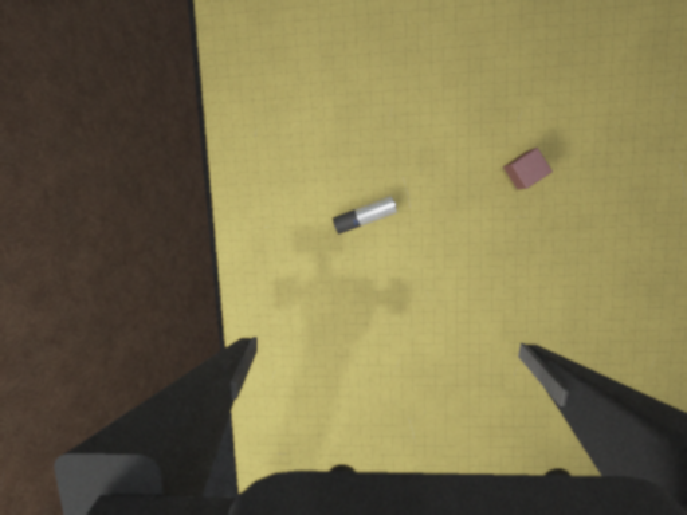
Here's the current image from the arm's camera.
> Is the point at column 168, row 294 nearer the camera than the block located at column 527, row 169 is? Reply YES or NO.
NO.
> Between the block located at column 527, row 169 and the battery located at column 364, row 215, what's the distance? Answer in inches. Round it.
7 inches.
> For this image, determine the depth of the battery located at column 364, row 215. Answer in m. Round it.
0.43 meters.
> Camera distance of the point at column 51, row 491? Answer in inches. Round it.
24 inches.
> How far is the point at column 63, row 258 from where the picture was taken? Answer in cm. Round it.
65 centimeters.
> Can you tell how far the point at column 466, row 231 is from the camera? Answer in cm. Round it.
44 centimeters.
